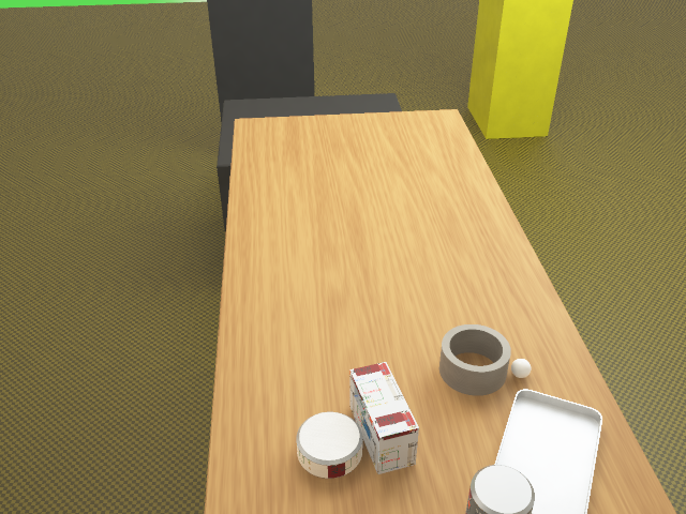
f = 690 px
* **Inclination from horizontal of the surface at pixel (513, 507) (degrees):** 1°
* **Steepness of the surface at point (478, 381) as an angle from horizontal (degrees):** 90°
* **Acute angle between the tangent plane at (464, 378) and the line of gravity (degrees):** 0°
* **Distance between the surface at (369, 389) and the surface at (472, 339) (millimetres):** 218 millimeters
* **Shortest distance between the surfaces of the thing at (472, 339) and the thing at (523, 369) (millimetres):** 5 millimeters
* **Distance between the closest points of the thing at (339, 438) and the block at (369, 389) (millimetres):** 6 millimeters
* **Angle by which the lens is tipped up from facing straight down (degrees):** 54°
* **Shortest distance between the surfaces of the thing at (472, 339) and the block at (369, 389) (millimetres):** 94 millimeters
